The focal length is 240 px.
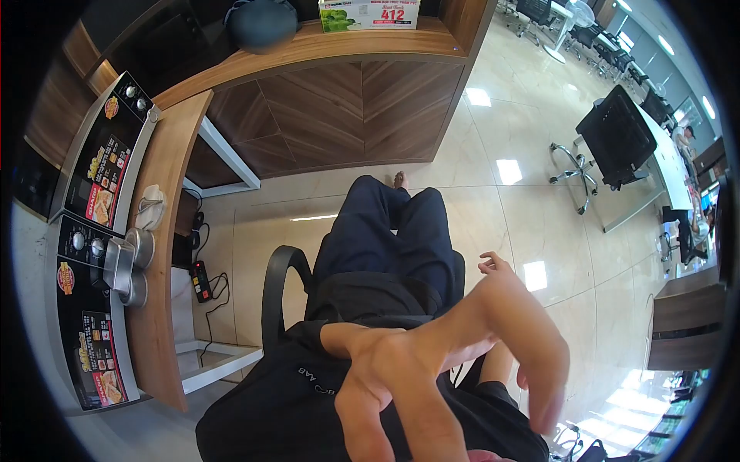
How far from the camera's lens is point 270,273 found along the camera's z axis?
1.623 ft

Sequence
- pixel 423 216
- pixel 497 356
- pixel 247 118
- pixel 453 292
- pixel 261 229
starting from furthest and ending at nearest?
1. pixel 261 229
2. pixel 247 118
3. pixel 423 216
4. pixel 453 292
5. pixel 497 356

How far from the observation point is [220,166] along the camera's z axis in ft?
3.687

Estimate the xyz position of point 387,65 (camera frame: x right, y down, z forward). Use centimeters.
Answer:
(4.4, -55.7, 65.7)

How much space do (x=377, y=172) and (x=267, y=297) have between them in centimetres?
101.3

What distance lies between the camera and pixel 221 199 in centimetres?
127.7

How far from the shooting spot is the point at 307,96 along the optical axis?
2.519 feet

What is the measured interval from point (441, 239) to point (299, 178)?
3.316ft

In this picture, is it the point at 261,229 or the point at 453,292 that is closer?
the point at 453,292

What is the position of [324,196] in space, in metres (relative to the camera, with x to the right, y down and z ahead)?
(-0.273, -0.181, 1.271)

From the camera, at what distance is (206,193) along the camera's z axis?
1248mm

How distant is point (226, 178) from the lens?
117.5 cm

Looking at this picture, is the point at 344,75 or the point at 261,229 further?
the point at 261,229

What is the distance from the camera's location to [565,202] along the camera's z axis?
125.0cm

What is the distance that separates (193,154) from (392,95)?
115.6cm

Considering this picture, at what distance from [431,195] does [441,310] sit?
0.355m

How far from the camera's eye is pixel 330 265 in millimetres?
582

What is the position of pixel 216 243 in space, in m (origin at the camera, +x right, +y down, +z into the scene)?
(-0.953, 0.083, 1.190)

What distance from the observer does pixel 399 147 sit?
3.834 ft

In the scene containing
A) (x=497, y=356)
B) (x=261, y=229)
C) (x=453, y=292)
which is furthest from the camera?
(x=261, y=229)

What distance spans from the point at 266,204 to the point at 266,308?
0.951m

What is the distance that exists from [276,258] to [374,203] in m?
0.314

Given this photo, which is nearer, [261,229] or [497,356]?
[497,356]
